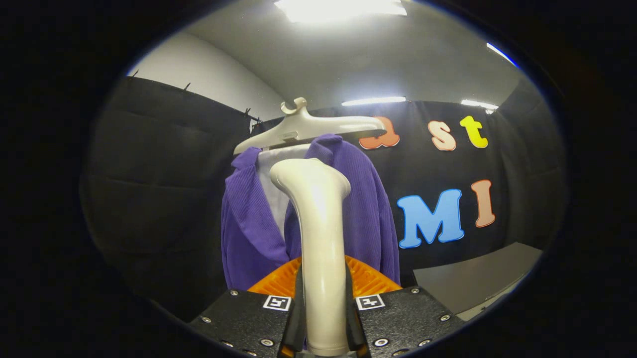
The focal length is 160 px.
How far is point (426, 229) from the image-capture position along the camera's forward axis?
65.8cm

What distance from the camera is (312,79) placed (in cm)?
200.4

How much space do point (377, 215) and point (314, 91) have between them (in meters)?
2.810

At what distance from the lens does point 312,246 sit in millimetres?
110

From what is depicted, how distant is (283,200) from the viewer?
290 mm

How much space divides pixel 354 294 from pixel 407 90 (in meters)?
3.084

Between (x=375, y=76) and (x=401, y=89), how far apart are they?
0.567m

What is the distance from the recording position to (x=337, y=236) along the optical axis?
0.117 m

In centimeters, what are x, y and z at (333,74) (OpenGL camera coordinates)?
(13.9, 189.1, -189.1)

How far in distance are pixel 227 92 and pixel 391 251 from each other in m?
1.976

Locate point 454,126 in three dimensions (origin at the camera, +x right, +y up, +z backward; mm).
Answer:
(807, 420, -707)

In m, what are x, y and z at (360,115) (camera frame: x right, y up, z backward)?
(0.229, 0.513, -0.940)

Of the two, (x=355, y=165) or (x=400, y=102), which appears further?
(x=400, y=102)

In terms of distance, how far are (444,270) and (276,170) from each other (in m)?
0.563

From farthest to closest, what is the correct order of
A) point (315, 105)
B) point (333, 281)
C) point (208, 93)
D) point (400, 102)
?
point (315, 105), point (208, 93), point (400, 102), point (333, 281)

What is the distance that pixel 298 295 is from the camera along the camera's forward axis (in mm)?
75

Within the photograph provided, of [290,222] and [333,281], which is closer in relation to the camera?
[333,281]

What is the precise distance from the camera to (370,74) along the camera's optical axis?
5.996 feet

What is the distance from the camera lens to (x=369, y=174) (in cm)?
25.9

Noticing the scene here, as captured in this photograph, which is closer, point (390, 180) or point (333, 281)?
point (333, 281)

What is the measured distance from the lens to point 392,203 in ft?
2.489

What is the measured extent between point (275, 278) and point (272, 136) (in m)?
0.343

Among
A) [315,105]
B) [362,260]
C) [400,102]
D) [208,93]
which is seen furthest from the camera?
[315,105]
